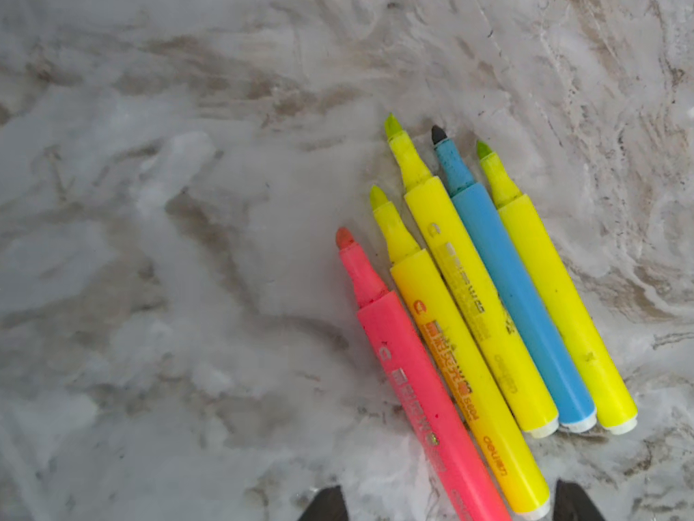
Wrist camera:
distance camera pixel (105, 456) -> 14.8cm.
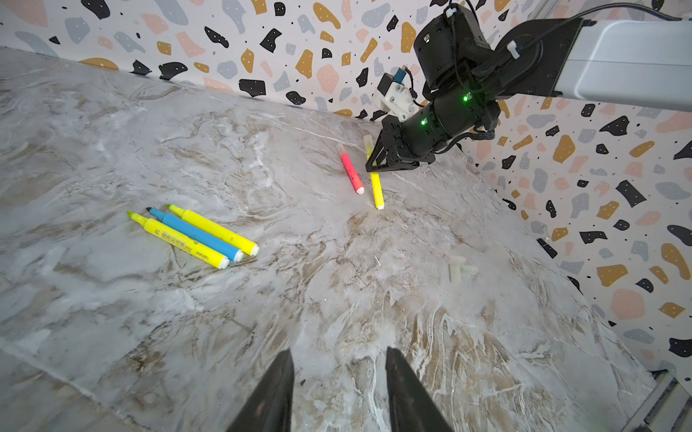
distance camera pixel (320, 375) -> 25.8cm.
